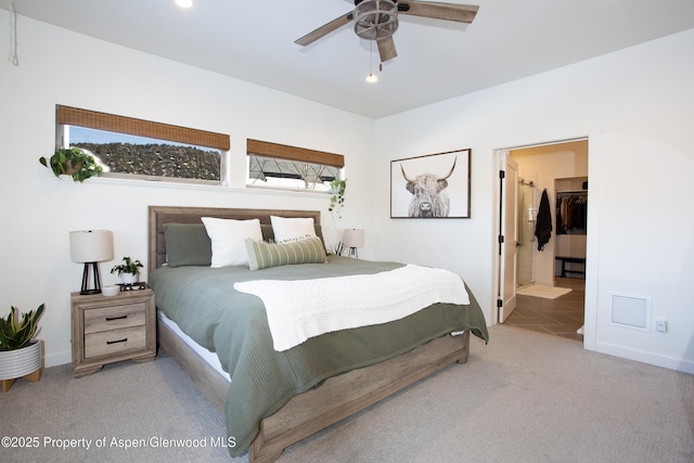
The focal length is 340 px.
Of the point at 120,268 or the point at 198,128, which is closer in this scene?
the point at 120,268

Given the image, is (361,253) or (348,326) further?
(361,253)

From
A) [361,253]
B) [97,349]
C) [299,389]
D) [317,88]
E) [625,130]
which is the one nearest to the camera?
[299,389]

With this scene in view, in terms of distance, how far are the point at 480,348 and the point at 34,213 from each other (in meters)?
3.91

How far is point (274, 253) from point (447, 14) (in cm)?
213

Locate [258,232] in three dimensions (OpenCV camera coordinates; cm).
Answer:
(-88, 1, 334)

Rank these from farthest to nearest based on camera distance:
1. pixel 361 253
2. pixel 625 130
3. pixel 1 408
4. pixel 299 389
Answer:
1. pixel 361 253
2. pixel 625 130
3. pixel 1 408
4. pixel 299 389

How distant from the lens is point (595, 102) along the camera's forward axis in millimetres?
3104

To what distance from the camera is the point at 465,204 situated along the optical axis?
4.02 m

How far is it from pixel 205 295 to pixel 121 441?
2.71ft

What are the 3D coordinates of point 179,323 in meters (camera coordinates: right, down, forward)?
(-1.08, 0.59, 2.16)

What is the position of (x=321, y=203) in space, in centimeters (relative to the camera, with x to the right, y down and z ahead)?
(-34, -38, 450)

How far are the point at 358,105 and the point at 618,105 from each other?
2.75m

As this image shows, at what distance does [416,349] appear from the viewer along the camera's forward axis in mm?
2307

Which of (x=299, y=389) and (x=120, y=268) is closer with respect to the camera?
(x=299, y=389)

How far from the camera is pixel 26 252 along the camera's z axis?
8.48 feet

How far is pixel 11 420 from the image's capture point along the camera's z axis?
1907 mm

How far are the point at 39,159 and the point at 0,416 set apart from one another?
180 centimetres

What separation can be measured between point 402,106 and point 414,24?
1.93 meters

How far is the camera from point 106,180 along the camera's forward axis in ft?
9.51

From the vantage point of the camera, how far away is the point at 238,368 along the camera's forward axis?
1.48m

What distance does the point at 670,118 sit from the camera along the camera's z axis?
2742mm

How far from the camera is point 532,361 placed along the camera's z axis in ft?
9.29
